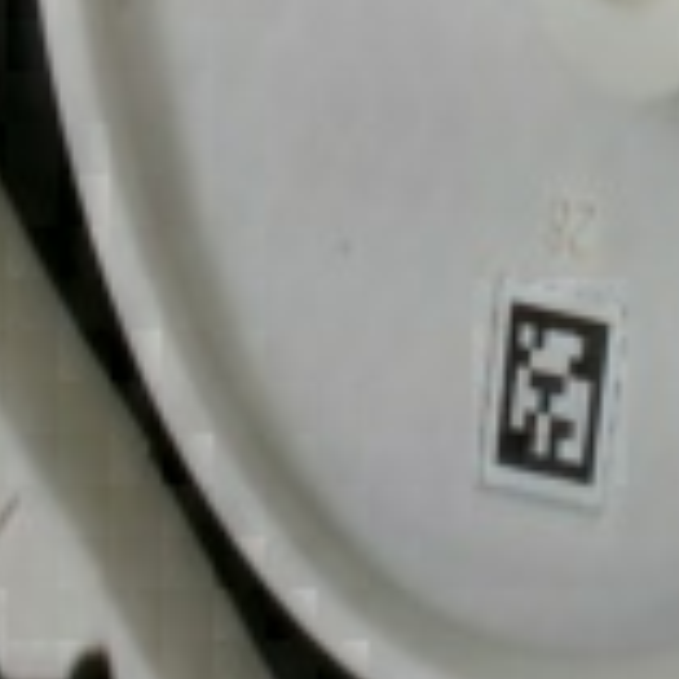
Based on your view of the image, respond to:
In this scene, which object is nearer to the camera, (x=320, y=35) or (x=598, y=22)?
(x=598, y=22)

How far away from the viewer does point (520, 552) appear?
0.670 feet

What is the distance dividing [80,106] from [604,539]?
109mm

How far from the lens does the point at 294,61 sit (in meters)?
0.191

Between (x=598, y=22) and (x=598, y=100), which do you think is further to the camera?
(x=598, y=100)

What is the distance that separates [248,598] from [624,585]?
77 millimetres

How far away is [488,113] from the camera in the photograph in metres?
0.188

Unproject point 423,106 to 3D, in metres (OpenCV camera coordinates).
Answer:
(0.016, -0.024, 0.190)

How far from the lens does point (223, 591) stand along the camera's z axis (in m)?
0.218

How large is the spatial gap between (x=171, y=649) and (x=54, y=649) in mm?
20

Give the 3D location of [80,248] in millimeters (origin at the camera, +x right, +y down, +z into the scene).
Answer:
(-50, -10, 209)

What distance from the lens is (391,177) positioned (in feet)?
0.633

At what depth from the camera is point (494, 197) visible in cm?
19.1

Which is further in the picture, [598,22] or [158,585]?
[158,585]

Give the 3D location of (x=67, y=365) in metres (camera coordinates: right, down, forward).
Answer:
(-0.051, 0.002, 0.205)

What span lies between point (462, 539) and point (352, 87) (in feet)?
0.183

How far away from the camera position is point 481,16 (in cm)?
18.4

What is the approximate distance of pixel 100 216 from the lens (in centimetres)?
18.7

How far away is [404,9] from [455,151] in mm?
18

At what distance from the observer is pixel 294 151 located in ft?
0.637

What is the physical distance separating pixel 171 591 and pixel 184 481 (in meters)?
0.016
